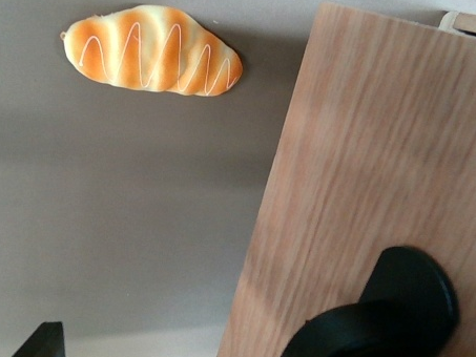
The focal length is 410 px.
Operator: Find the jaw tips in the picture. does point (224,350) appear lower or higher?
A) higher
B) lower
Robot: B) lower
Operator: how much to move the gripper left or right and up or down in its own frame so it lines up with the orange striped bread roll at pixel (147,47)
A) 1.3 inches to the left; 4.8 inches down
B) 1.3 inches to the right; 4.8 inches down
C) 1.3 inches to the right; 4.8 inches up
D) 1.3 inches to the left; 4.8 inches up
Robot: D) 1.3 inches to the left; 4.8 inches up
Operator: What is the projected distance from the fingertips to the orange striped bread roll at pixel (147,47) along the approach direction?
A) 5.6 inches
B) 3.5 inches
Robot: A) 5.6 inches
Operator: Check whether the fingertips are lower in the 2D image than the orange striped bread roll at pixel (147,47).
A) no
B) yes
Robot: B) yes
